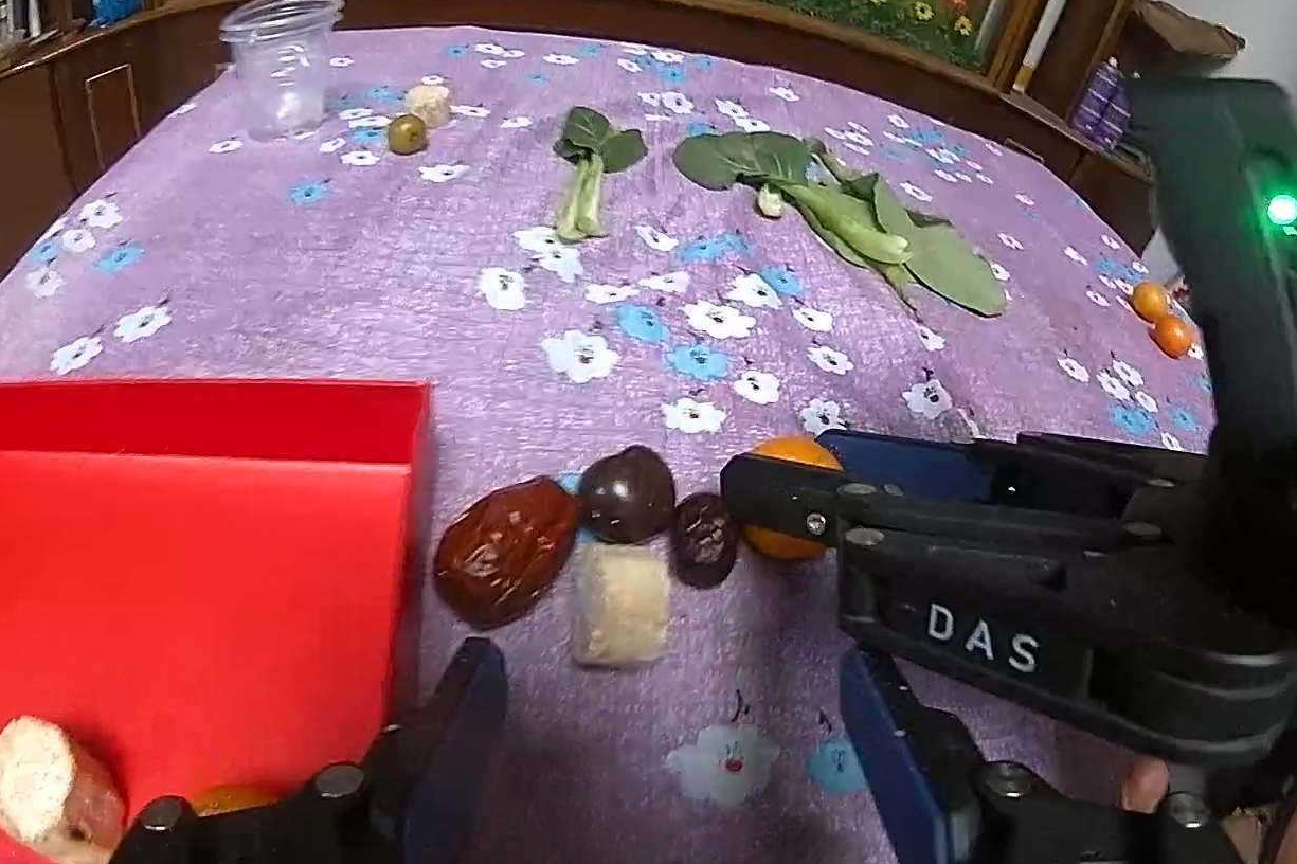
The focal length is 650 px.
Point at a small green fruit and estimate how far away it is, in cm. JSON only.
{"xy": [408, 135], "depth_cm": 30.1}
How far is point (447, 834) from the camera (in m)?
0.078
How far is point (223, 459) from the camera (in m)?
0.165
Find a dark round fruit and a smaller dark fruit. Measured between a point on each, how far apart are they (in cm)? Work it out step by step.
Dark round fruit: pixel (627, 492), depth ≈ 17.3 cm
Smaller dark fruit: pixel (704, 540), depth ≈ 17.5 cm
Gap in the image plane ≈ 2.4 cm
Depth gap = 17.5 − 17.3 = 0.2 cm
Total distance = √(gap in the image plane² + depth gap²) = √(2.4² + 0.2²) = 2.4 cm
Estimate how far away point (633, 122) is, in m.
0.391
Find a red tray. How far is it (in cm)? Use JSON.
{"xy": [148, 408], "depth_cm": 14.6}
